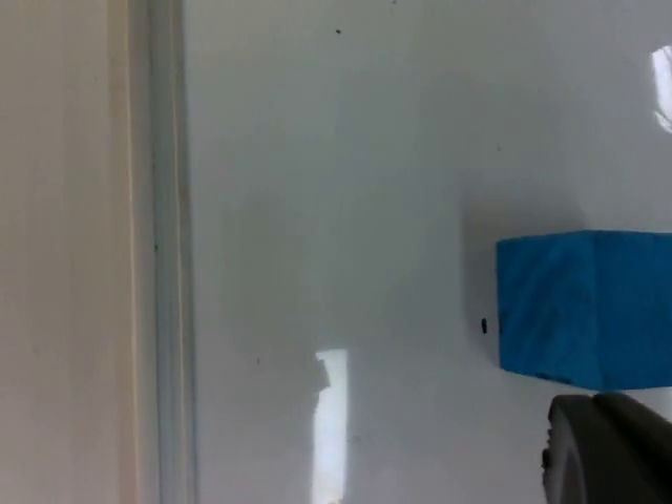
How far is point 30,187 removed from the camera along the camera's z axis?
187mm

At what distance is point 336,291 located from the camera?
217 mm

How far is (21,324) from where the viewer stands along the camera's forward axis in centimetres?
18.2

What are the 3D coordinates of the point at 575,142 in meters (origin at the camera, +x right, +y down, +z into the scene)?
(0.097, -0.050, 0.266)

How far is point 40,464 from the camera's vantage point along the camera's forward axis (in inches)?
7.07

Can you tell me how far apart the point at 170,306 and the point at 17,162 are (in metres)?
0.060

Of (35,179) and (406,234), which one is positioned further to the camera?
(406,234)

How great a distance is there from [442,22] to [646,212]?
0.119m

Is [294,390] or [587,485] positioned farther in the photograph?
[294,390]

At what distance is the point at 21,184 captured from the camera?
0.611 ft

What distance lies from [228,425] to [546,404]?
0.122 m

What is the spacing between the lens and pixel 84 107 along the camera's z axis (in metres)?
0.195

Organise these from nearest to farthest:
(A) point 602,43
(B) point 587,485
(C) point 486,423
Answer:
(B) point 587,485 < (C) point 486,423 < (A) point 602,43

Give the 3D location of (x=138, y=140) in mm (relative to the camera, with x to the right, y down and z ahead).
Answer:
(-62, -38, 200)

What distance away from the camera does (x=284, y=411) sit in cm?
20.5

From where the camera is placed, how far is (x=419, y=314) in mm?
228

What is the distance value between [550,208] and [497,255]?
0.034 m

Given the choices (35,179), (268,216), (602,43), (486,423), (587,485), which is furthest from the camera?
(602,43)

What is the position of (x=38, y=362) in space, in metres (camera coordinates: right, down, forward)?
(-0.085, 0.028, 0.182)

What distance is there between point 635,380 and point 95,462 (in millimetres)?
158

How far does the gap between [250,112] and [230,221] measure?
0.123ft

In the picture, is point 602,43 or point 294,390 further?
point 602,43

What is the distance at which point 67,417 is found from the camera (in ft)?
0.602
